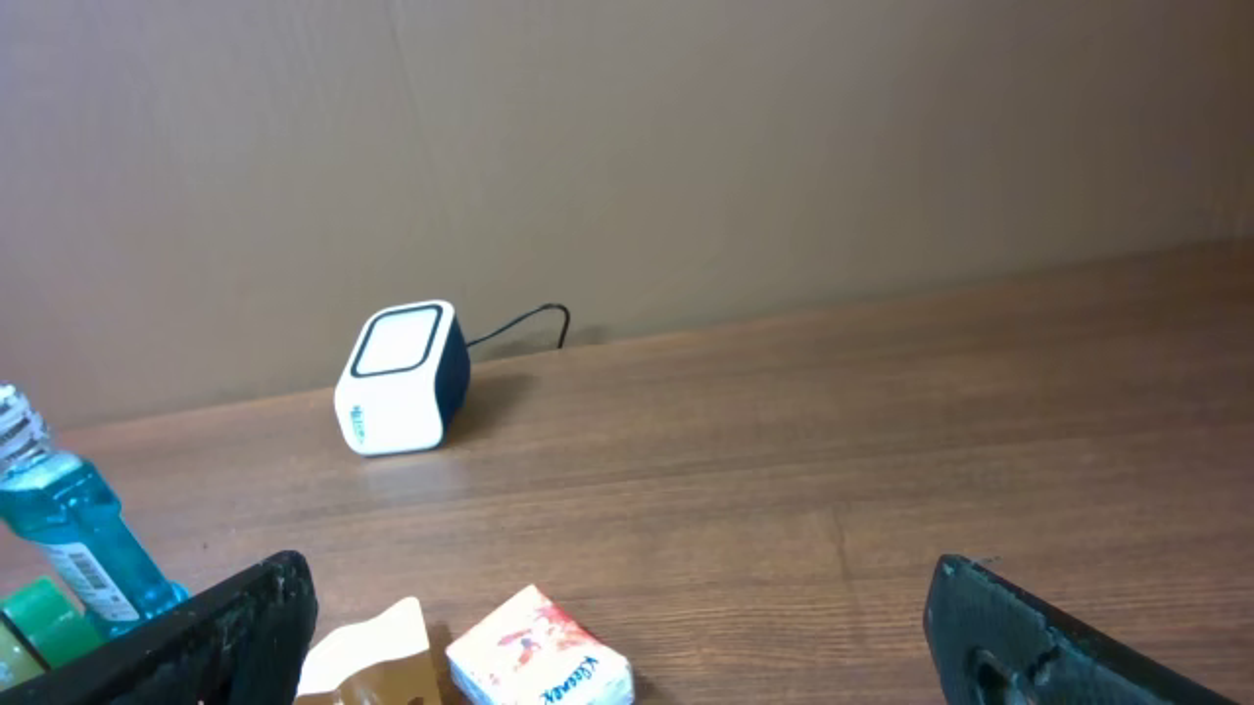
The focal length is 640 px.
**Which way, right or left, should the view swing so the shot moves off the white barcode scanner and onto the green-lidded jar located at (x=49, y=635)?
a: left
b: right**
a

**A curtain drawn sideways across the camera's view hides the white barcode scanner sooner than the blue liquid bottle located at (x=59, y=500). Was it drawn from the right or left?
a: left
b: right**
b

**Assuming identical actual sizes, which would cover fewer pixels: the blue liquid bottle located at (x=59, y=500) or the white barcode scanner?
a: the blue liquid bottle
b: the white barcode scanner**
b

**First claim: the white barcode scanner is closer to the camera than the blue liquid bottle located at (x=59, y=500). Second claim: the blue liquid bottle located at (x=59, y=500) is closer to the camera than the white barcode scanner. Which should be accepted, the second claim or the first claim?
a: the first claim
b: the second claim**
b

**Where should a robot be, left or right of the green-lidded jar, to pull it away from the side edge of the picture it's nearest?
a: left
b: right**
b

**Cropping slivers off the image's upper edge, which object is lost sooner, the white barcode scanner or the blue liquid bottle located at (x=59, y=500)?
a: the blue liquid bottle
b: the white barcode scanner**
b

